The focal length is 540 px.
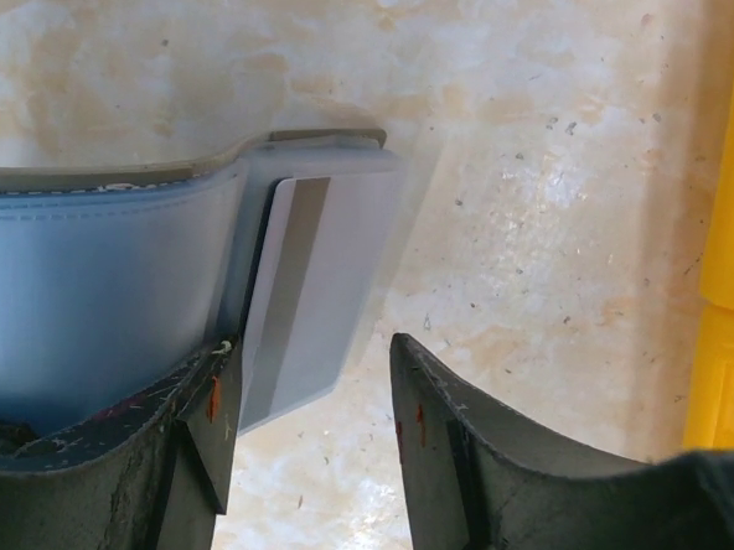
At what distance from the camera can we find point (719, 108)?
7.40 inches

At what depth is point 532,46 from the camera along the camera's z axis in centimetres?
18.0

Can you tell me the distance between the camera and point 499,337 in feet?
0.715

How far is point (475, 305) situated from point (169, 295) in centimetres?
13.8

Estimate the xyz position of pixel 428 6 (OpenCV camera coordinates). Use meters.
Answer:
(0.020, -0.088, 0.176)

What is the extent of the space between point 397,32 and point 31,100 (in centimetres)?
13.3

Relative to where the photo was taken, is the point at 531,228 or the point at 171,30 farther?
the point at 531,228

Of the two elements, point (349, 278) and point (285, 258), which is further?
point (349, 278)

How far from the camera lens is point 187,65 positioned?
0.592 ft

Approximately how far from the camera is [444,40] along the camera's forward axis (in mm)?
179

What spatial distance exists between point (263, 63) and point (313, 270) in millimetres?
82

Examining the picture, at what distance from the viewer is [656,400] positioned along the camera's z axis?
0.228 meters

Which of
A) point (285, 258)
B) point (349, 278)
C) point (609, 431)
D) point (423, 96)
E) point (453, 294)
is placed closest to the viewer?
point (285, 258)

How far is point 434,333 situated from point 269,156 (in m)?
0.119

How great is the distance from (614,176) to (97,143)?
7.37 inches

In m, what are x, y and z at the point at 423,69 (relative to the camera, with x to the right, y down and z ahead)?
(0.019, -0.069, 0.182)

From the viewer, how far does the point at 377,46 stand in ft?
0.589

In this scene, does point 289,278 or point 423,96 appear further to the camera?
point 423,96

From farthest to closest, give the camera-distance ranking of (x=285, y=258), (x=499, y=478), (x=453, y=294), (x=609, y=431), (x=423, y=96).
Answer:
(x=609, y=431) > (x=453, y=294) > (x=423, y=96) > (x=285, y=258) > (x=499, y=478)

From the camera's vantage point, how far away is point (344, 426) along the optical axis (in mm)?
233

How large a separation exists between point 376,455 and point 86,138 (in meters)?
0.176

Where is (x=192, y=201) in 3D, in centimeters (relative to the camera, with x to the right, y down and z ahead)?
(-3.2, -1.4, 9.7)

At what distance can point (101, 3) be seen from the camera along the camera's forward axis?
0.173 m
